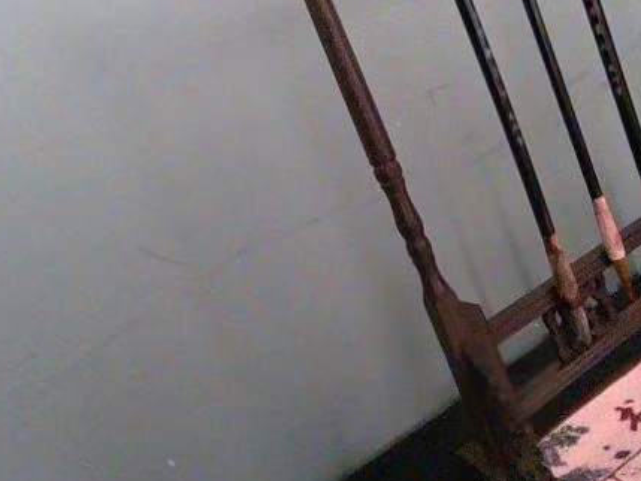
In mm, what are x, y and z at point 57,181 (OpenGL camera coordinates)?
(-145, 33, -335)

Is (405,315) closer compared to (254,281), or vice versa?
(254,281)

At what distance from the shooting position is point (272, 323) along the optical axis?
15.34 inches

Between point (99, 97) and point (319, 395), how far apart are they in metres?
0.235

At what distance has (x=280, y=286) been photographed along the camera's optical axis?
1.262 ft

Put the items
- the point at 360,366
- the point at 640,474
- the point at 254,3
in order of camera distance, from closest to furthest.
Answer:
1. the point at 640,474
2. the point at 254,3
3. the point at 360,366

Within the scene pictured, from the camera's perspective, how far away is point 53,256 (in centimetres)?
34.3

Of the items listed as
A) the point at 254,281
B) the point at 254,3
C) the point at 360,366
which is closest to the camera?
the point at 254,3

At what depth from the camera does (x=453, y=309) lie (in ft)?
0.833

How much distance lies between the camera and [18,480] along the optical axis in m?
0.366

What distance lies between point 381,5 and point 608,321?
23.2cm

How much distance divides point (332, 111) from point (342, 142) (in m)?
0.021

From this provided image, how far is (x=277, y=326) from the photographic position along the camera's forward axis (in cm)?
39.1

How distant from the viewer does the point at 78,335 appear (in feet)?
1.172

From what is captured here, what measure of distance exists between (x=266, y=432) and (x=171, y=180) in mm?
180

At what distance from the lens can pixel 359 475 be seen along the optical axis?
346 millimetres

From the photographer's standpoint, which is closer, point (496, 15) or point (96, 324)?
point (96, 324)

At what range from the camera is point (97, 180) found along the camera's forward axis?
0.341 metres

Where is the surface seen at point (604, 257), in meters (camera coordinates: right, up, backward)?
(0.147, -0.009, -0.295)

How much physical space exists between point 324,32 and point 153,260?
0.602 feet

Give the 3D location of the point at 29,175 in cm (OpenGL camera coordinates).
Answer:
(-15.8, 3.6, -33.0)

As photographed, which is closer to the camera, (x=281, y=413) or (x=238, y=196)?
(x=238, y=196)

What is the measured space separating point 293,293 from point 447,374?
139 millimetres
